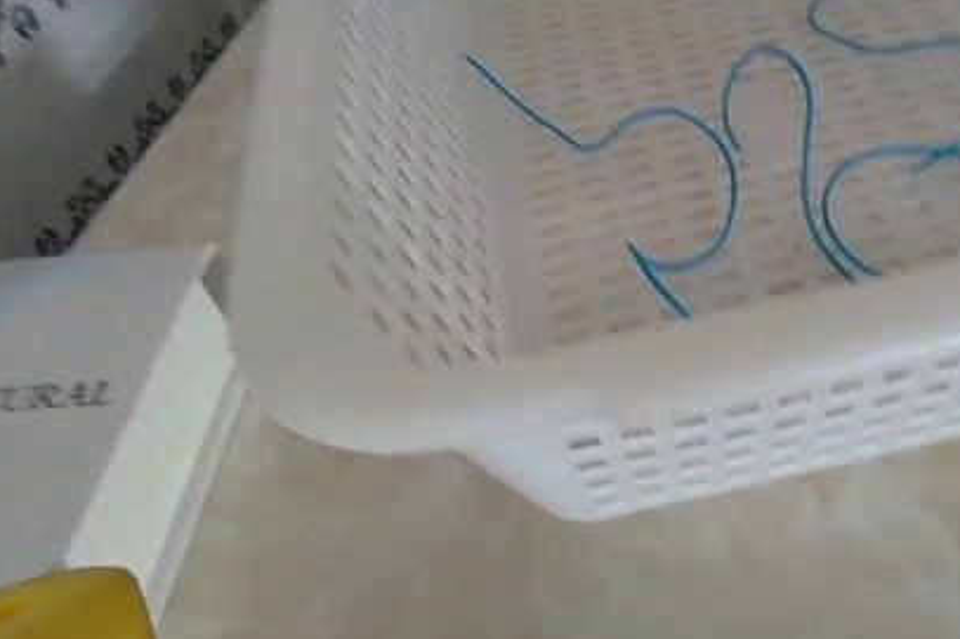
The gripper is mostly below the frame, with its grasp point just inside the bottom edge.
How far are the gripper fingertips from the white basket @ (x=807, y=420)? Tell me briefly. That's about 10.6 centimetres.
